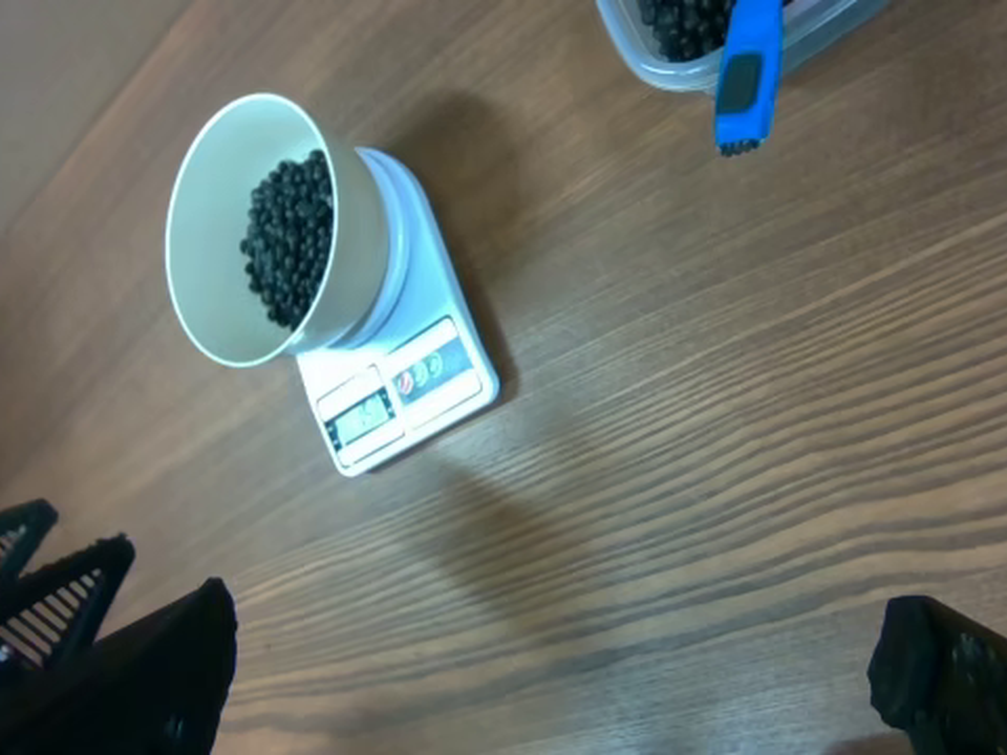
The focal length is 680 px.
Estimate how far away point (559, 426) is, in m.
0.42
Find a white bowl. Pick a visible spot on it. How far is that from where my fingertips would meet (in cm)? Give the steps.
Where the fingertips would meet: pixel (564, 626), depth ≈ 9.5 cm
White bowl: pixel (263, 133), depth ≈ 44.6 cm
Forward = object depth - fingertip depth = 44.6 - 9.5 = 35.1 cm
Right of the fingertips ≈ -19.9 cm
Down from the fingertips ≈ -19.5 cm
Total distance = sqrt(forward^2 + right^2 + down^2) = sqrt(35.1^2 + (-19.9)^2 + (-19.5)^2) = 44.8 cm
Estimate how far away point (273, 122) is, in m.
0.44
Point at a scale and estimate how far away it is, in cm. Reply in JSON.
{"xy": [401, 378], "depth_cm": 46.1}
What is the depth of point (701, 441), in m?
0.38
